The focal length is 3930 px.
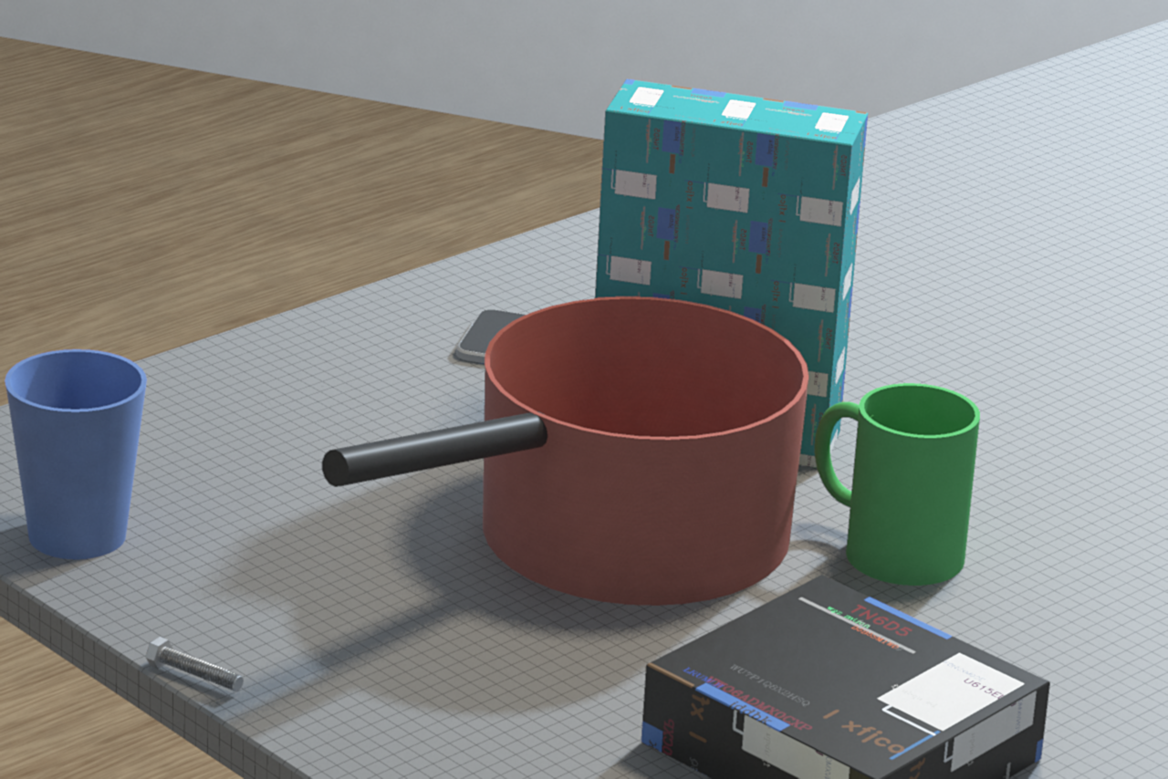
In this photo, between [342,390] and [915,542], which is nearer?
[915,542]

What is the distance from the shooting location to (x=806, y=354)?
252.5 cm

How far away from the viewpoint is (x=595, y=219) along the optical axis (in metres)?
2.90

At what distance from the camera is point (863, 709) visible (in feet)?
7.17

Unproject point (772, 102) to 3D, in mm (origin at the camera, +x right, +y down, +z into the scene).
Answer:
(121, -184, 2512)

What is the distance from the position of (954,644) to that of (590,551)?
0.24 m

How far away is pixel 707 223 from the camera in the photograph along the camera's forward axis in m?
2.50

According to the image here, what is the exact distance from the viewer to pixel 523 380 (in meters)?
2.49

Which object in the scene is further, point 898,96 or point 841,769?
point 898,96

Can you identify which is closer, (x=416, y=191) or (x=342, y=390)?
(x=342, y=390)

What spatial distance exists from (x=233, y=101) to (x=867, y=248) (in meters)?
2.33

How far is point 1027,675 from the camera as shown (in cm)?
222.7

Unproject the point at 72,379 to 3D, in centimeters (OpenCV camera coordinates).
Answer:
(-31.5, -0.6, 242.0)

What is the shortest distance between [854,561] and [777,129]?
0.28 metres

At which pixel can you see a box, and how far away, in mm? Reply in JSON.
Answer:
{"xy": [841, 697], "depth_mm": 2195}

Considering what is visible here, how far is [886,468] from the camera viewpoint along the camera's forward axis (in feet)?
7.86

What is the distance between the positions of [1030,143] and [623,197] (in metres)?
0.66

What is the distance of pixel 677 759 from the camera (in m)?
2.22
